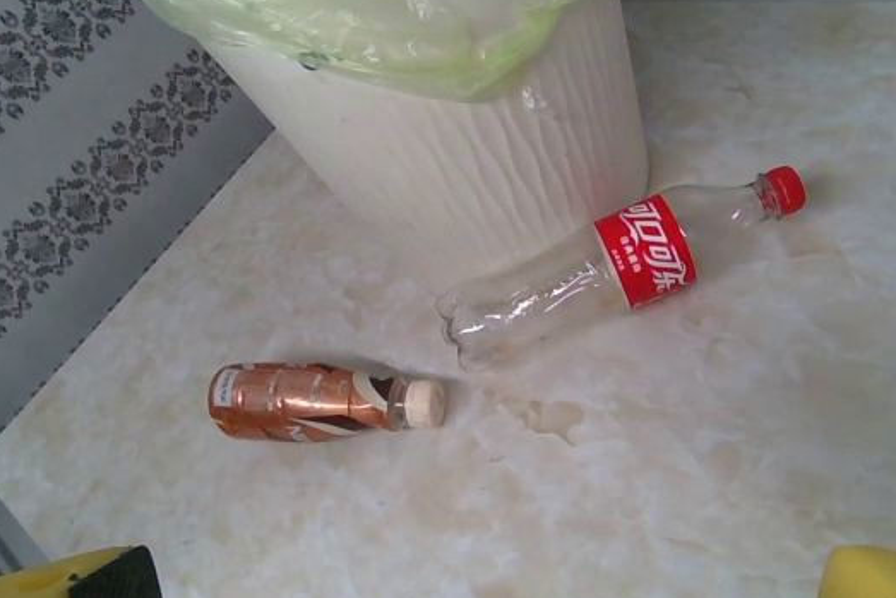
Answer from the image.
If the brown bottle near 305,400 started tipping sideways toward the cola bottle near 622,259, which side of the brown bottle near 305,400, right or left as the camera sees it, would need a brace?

right

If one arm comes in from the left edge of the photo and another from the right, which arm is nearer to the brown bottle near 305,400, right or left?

left

